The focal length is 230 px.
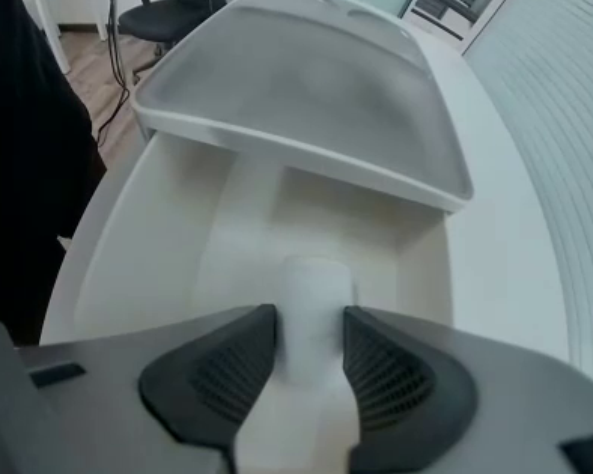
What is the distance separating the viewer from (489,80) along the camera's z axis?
0.398 m

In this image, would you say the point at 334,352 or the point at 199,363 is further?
the point at 334,352

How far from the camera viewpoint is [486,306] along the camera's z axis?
22.5cm

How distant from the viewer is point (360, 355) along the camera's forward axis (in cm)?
10.4

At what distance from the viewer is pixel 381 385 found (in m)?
0.087

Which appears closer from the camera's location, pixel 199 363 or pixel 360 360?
pixel 199 363

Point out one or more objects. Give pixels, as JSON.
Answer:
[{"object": "open white box", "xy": [175, 241]}, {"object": "white table", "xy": [506, 241]}, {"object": "gray lid", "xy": [289, 97]}]

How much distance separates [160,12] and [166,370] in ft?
4.493

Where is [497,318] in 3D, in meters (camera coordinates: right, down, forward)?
(0.247, 0.112, 0.225)

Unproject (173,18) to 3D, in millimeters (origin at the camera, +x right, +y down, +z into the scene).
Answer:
(-578, -955, 667)

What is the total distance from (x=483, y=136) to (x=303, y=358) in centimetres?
48.0

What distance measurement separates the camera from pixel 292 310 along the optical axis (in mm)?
115

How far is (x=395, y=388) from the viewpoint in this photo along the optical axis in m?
0.079

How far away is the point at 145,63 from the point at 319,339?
1.619 meters

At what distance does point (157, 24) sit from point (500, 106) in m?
1.324

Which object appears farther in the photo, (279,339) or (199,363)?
(279,339)

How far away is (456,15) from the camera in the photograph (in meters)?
1.003

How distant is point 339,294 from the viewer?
11.5cm
